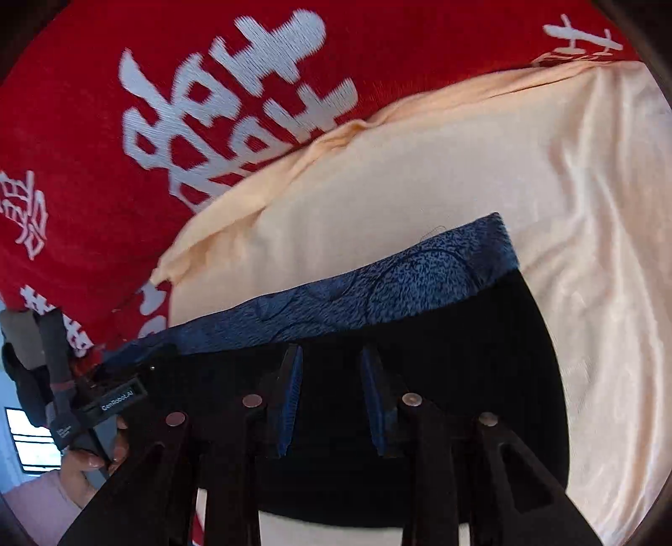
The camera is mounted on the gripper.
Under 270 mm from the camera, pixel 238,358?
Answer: yes
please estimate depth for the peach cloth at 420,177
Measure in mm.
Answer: ~159 mm
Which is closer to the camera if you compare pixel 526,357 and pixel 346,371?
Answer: pixel 526,357
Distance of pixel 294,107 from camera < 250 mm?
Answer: yes
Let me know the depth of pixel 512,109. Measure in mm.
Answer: ~132 mm
